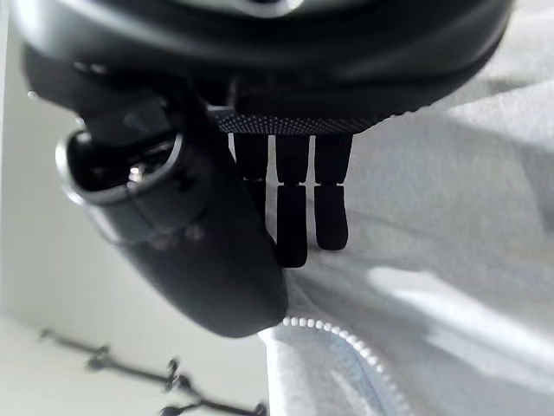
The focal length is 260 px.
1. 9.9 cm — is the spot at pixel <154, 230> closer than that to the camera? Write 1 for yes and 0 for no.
1
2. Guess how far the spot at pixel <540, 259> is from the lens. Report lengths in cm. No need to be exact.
13 cm
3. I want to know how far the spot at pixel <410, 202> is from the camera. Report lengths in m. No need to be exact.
0.14 m
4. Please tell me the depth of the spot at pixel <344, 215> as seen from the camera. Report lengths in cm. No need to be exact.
12 cm
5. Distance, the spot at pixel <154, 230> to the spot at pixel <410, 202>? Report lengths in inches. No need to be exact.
5 in
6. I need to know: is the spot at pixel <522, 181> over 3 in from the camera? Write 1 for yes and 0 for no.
1
